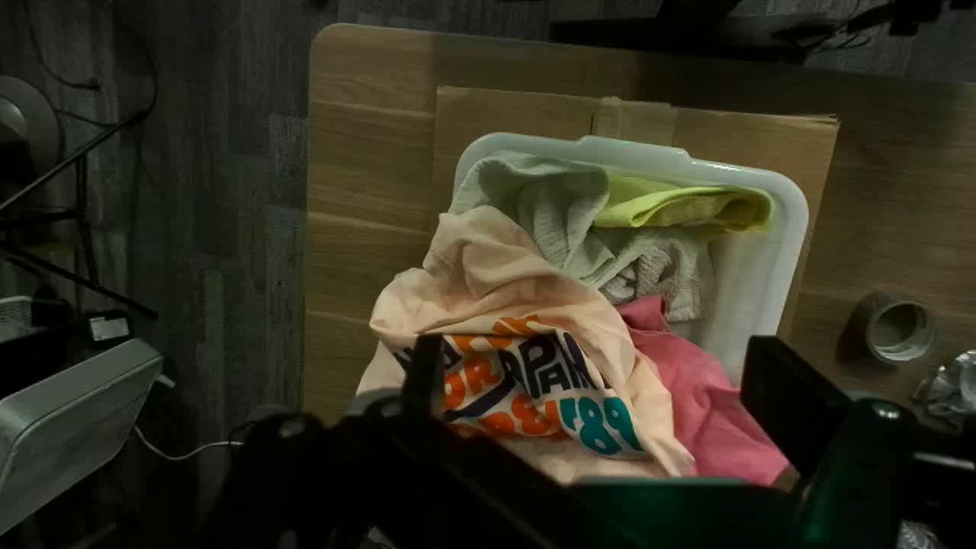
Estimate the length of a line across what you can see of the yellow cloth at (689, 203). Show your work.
Actual size ≈ 12.3 cm
Opposite edges: (608, 200), (770, 206)
Apparent size = √((770 − 608)² + (206 − 200)²) = 162 px
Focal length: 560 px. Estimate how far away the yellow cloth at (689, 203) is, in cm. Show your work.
Distance = focal length × actual size ÷ apparent size = 560 × 12.3 ÷ 162 = 42.5 cm
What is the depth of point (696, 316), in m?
0.54
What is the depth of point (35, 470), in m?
1.58
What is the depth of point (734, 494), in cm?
9.4
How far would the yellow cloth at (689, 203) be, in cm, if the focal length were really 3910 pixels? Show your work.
Distance = focal length × actual size ÷ apparent size = 3910 × 12.3 ÷ 162 = 296.9 cm
